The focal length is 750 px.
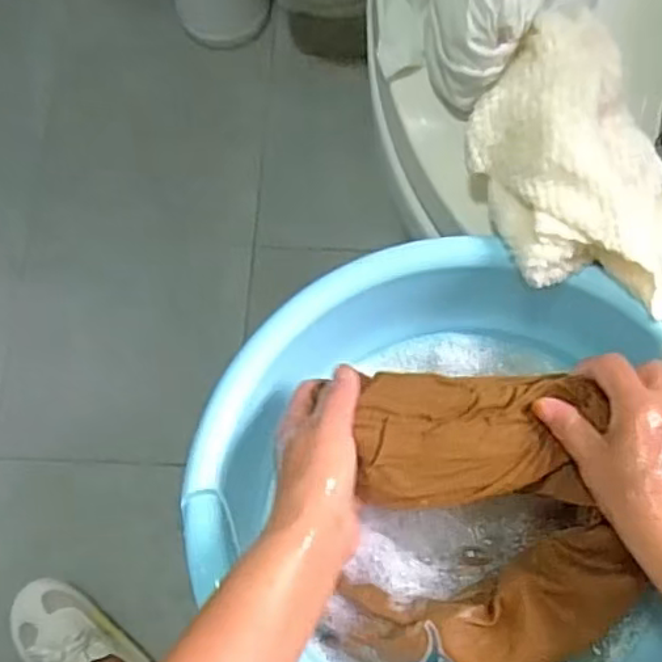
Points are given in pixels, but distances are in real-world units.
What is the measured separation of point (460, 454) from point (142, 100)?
32.97 inches

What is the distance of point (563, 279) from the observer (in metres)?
0.483

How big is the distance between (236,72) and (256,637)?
0.931m

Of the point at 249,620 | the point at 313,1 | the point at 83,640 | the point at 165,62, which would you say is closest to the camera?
the point at 249,620

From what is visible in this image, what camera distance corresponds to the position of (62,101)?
45.42 inches

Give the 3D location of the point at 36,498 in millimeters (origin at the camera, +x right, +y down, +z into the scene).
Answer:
(-353, 208, 928)

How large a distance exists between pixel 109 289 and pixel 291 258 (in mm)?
236

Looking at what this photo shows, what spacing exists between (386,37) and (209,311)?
503 mm

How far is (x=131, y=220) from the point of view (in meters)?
1.065

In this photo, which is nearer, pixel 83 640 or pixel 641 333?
pixel 641 333

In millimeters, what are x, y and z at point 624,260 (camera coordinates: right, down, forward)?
(180, -42, 455)

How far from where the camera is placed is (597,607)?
0.426 metres

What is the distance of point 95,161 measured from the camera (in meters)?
1.107

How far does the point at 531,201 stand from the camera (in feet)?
1.548

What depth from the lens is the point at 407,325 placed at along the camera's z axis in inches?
21.88

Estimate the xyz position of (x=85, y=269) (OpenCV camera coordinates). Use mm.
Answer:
(-311, -69, 1043)

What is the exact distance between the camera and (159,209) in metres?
1.067

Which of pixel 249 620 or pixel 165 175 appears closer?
pixel 249 620

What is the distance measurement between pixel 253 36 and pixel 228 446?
2.741ft

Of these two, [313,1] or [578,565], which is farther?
[313,1]

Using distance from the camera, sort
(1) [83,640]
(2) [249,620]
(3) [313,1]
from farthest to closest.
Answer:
(3) [313,1]
(1) [83,640]
(2) [249,620]

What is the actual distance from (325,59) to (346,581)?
859 mm

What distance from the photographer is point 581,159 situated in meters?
0.460
